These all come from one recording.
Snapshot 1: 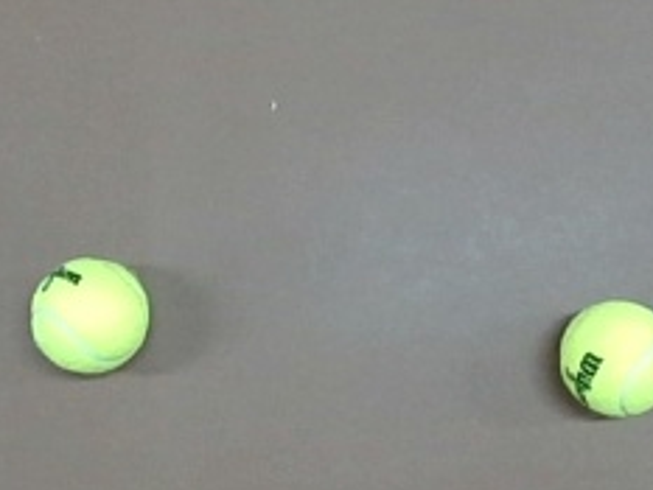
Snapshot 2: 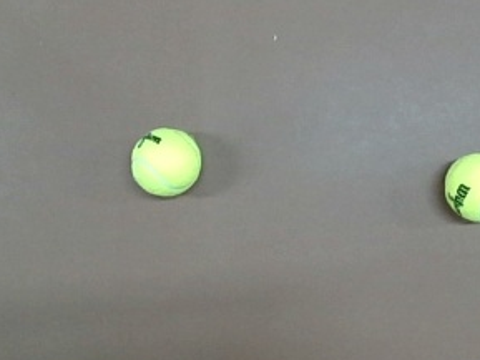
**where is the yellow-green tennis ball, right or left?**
Left.

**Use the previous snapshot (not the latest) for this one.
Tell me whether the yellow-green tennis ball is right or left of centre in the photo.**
Left.

